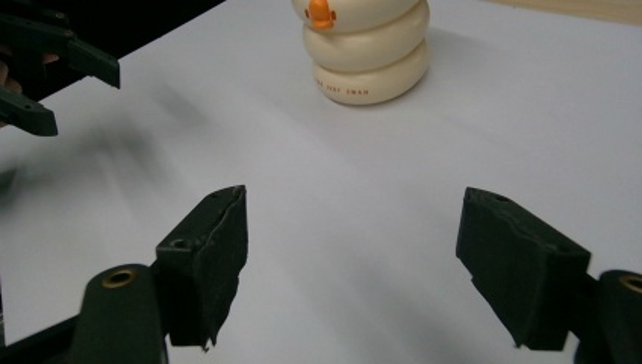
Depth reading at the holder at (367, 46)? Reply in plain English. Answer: I'd estimate 23.5 cm.
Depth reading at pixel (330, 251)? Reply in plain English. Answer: I'd estimate 20.3 cm.
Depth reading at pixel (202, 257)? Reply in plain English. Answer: I'd estimate 6.9 cm.
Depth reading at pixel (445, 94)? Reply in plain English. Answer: I'd estimate 26.6 cm.
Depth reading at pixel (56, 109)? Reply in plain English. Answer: I'd estimate 42.5 cm.
